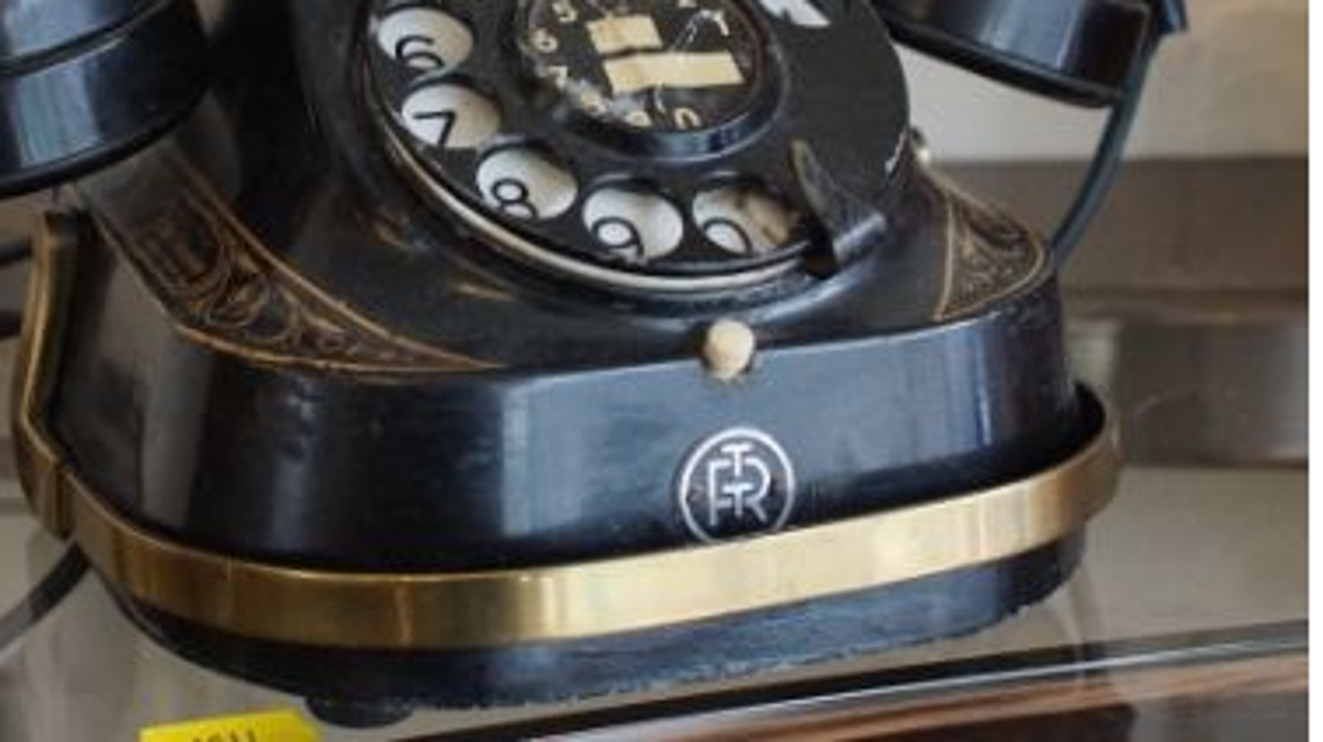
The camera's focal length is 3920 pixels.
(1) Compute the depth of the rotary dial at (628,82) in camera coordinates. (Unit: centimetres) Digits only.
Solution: 59.2
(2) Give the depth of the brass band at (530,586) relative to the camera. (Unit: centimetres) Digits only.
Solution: 54.8
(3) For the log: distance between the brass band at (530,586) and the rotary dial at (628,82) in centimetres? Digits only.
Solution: 8.4
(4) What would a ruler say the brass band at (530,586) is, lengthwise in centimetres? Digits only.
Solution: 14.5
